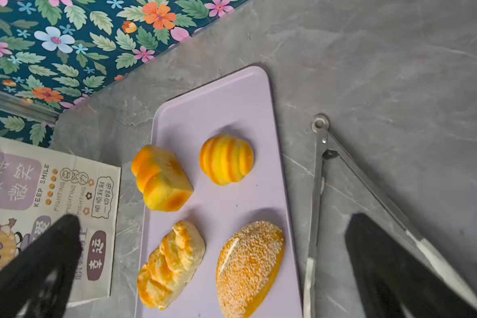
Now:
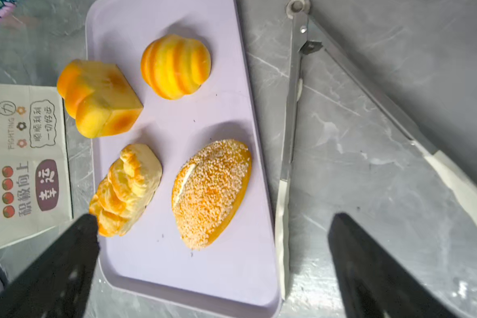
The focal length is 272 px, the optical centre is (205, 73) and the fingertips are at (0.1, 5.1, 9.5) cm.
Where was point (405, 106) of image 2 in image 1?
[400, 205]
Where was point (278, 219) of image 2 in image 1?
[306, 292]
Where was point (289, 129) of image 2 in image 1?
[315, 218]
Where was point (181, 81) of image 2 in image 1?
[231, 170]
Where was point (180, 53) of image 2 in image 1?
[232, 148]
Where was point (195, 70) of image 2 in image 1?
[242, 163]
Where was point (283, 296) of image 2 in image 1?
out of view
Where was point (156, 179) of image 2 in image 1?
[200, 255]
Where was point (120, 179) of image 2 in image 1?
[172, 249]
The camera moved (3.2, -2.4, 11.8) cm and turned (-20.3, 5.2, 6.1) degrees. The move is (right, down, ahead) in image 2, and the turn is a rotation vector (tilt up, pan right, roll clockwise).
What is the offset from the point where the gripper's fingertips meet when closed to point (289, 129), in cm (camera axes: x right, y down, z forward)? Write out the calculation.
Same point in image 1: (315, 218)
Lens distortion: small, but non-square pixels can throw off triangulation
Depth by eye ~ 24.3 cm
Right of the camera ~ 7.5 cm
Down from the camera ~ 4.7 cm
Offset = (right, down, depth) - fingertips = (7.5, 4.7, 24.3) - (0.1, 5.1, 9.5) = (7.4, -0.4, 14.8) cm
If I closed now, would that point be between the fingertips? no
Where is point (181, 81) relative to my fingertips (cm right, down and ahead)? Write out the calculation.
Same point in image 1: (231, 170)
Lens distortion: small
Without the rotation = (231, 170) rotated by (20.3, -5.2, -6.1) degrees = (210, 68)
Shift in x = 210 - 181 = 29 px
Pixels from centre = 210 - 205 = 5 px
Depth = (focal length * move right - pixels from centre * move ahead) / shift = (272 * 3.2 - 5 * 11.8) / 29 = (870.4 - 59) / 29 = 811.4 / 29 = 28.0 cm
Right of the camera = (x - centre x) * depth / focal length = (181 - 205) * 28.0 / 272 = -2.5 cm
Down from the camera = (y - centre y) * depth / focal length = (81 - 73) * 28.0 / 272 = 0.8 cm
Offset = (right, down, depth) - fingertips = (-2.5, 0.8, 28.0) - (0.1, 5.1, 9.5) = (-2.6, -4.3, 18.5) cm
If I closed now, would that point be between the fingertips? no
